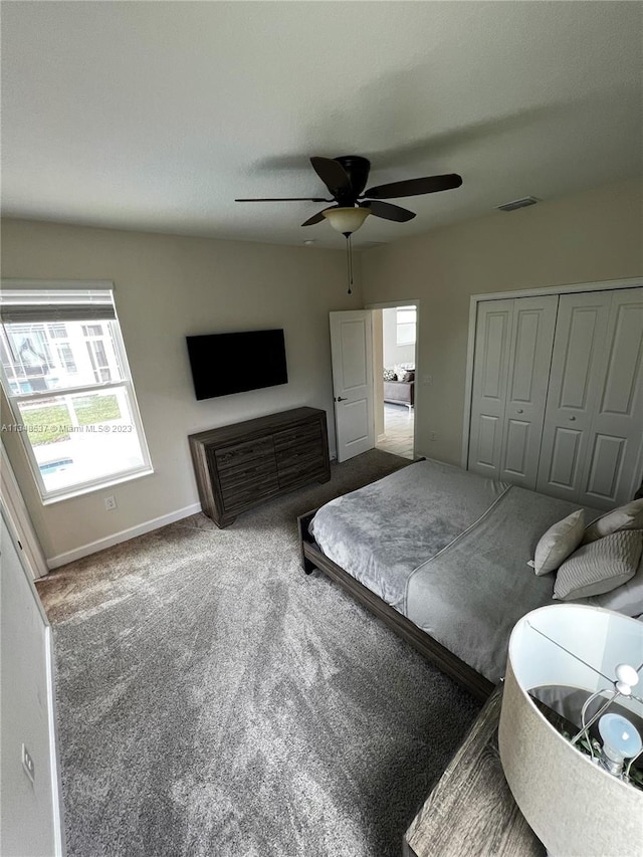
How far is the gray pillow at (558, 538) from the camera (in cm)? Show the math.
Opposite edges: (585, 513), (532, 567)
Physical span: about 38.4 cm
Span in the image = sqrt((585 - 532)^2 + (567 - 513)^2) = 76 px
Focal length: about 350 px
Depth = focal length * physical span / span in the image = 350 * 38.4 / 76 = 176.8 cm
